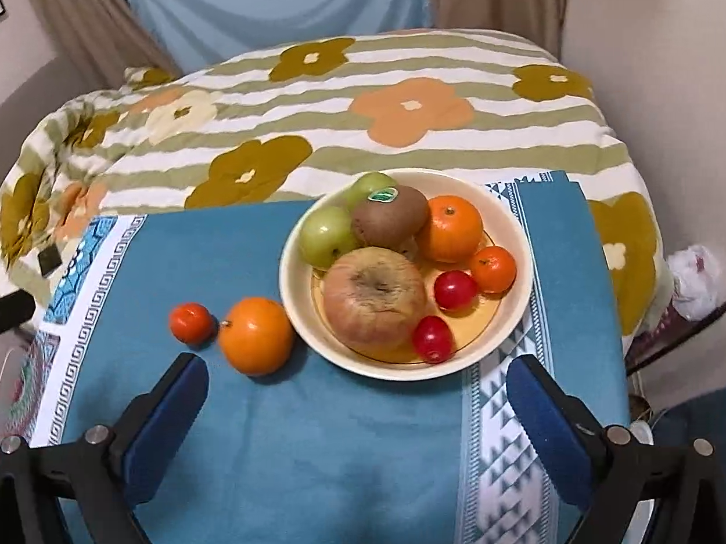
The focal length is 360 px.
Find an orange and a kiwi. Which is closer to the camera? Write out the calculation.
Orange: pixel (452, 234), depth: about 26.8 cm
Kiwi: pixel (390, 216), depth: about 24.3 cm
Depths: 24.3 < 26.8
Closer to the camera: kiwi
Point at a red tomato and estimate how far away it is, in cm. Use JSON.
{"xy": [190, 321], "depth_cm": 28.0}
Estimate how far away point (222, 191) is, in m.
0.72
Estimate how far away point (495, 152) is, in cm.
64.2
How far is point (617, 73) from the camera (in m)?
0.72
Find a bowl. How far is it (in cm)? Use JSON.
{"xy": [500, 315], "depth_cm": 24.9}
